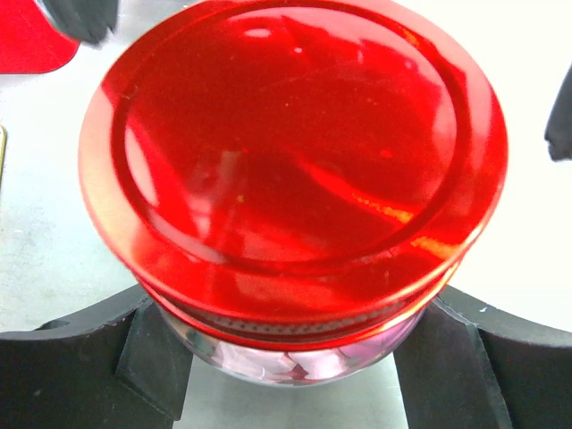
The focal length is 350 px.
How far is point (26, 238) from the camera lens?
0.187m

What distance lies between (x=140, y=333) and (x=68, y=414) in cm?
2.4

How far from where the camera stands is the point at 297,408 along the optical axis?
0.149m

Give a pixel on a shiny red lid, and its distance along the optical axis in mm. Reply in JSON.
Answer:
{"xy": [294, 152], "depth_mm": 56}

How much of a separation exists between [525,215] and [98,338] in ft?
0.664

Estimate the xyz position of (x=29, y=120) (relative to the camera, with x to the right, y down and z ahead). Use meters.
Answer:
(-0.168, -0.061, 0.223)

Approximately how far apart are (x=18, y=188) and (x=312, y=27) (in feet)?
0.700

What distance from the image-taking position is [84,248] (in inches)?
7.23

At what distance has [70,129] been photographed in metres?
0.219

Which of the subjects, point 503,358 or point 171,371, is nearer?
point 503,358

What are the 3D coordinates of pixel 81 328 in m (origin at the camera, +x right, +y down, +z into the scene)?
(-0.043, 0.023, 0.070)

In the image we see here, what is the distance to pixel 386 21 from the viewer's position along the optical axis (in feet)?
0.210

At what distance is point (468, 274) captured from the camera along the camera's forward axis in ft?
0.564

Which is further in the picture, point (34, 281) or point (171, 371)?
point (34, 281)

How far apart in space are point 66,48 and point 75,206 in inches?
4.91

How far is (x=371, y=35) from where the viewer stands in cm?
6.4

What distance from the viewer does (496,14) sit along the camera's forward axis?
0.253 meters

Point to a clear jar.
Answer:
[268,362]

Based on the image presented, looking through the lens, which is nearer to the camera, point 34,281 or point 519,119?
point 34,281
